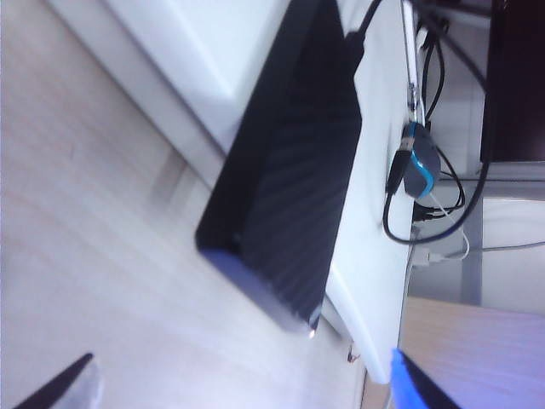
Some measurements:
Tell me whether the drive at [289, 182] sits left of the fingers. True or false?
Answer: false
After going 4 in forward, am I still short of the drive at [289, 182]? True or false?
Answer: false
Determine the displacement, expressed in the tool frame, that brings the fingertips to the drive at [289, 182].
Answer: right by 0.5 in, up by 1.0 in, forward by 1.8 in
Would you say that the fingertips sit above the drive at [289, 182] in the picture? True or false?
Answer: false
